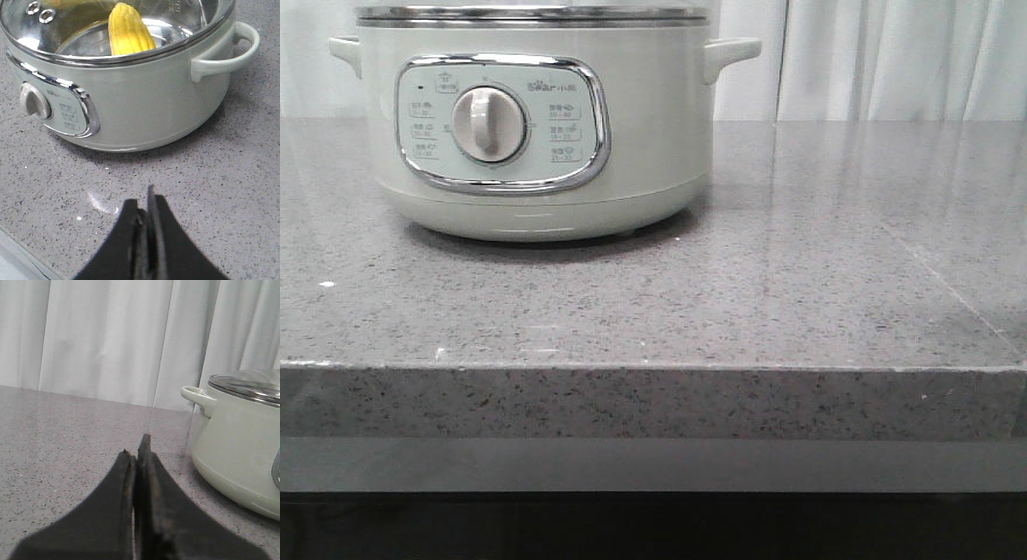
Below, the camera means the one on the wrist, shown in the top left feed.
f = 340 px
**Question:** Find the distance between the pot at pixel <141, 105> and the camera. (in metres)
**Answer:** about 0.304 metres

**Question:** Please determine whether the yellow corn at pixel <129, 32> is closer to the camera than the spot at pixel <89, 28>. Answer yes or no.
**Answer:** yes

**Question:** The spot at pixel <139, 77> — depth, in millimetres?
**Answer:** about 280 millimetres

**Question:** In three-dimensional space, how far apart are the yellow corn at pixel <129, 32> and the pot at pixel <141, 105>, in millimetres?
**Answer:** about 109 millimetres

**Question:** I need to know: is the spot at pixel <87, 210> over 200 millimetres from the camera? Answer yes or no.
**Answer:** yes

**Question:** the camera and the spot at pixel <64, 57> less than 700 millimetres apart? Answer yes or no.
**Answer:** yes

